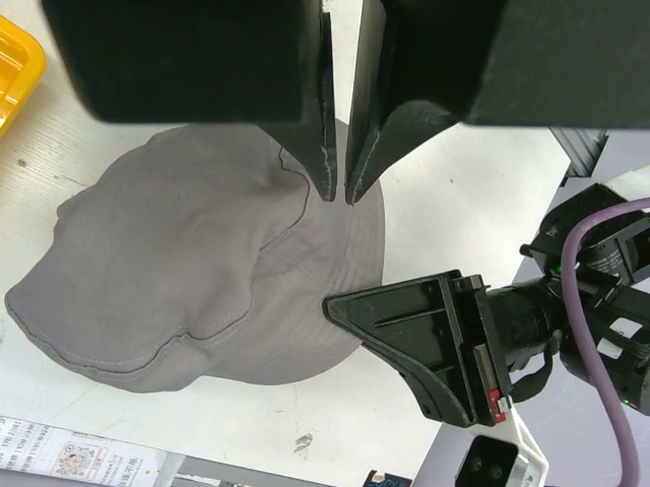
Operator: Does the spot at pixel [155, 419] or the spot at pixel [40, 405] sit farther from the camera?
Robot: the spot at pixel [155, 419]
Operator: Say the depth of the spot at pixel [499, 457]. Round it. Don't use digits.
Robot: twenty-six centimetres
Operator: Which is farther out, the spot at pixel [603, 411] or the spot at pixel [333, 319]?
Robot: the spot at pixel [603, 411]
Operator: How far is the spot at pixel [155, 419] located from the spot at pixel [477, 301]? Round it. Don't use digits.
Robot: thirty-eight centimetres
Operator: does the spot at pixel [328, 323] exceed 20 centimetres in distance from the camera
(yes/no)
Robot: yes
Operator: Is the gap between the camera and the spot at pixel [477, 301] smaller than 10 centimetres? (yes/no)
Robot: no
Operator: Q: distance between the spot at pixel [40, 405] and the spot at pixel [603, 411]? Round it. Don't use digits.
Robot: seventy-two centimetres
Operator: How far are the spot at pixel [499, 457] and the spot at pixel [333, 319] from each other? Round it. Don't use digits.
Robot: fourteen centimetres
